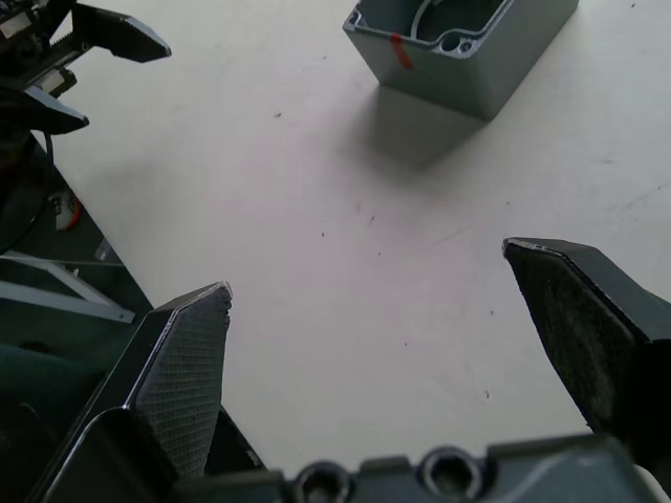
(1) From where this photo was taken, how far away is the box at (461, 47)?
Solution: The box at (461, 47) sits about 16.1 centimeters away.
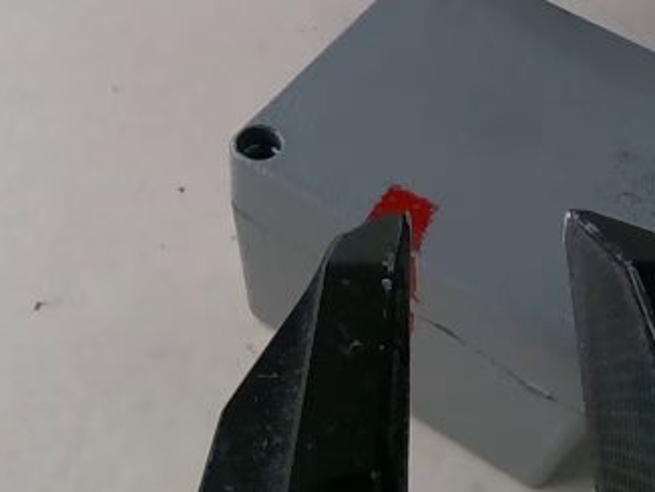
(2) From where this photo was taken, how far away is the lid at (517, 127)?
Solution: The lid at (517, 127) sits about 14.1 centimeters away.
